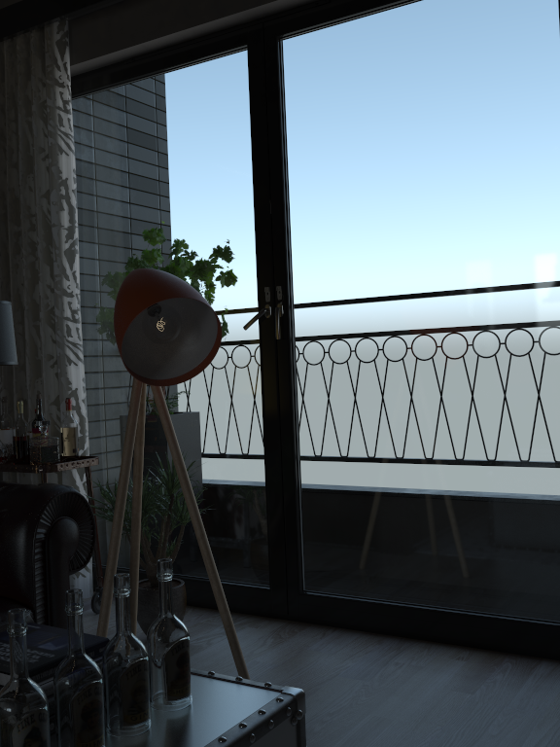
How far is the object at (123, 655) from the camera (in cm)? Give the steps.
Opposite edges: (120, 573), (130, 737)
Real span ≈ 30.4 cm
Span in pixels = √((130 - 120)² + (737 - 573)²) = 164 px
Focal length ≈ 860 px
Depth = focal length × real span / span in pixels = 860 × 30.4 / 164 = 159.4 cm
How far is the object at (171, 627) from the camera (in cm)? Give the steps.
Opposite edges: (164, 559), (171, 711)
Real span ≈ 30.4 cm
Span in pixels = √((171 - 164)² + (711 - 559)²) = 152 px
Depth = focal length × real span / span in pixels = 860 × 30.4 / 152 = 172.0 cm
